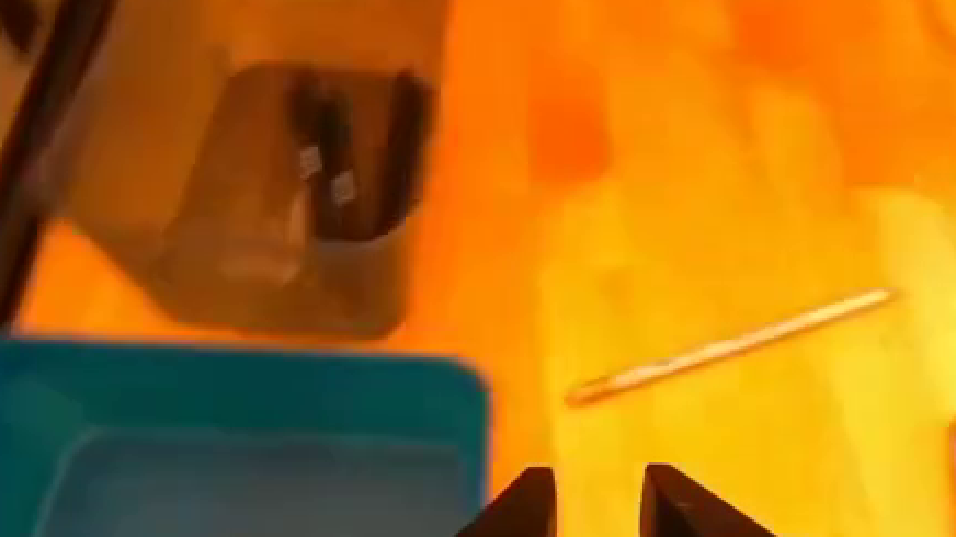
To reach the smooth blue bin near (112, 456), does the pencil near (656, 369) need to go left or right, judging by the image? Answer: Left.
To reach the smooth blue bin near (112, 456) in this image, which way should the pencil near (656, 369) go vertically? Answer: Down.
